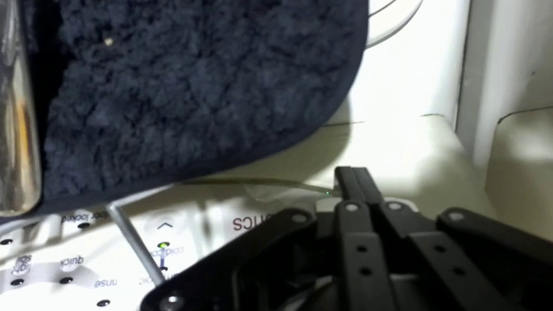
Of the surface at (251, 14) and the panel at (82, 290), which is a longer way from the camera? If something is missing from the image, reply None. the panel at (82, 290)
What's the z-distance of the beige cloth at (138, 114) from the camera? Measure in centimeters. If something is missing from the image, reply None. None
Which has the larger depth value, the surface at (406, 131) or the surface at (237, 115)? the surface at (406, 131)
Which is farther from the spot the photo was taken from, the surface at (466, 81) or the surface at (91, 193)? the surface at (466, 81)
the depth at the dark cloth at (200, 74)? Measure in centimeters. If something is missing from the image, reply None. 10.2 centimeters
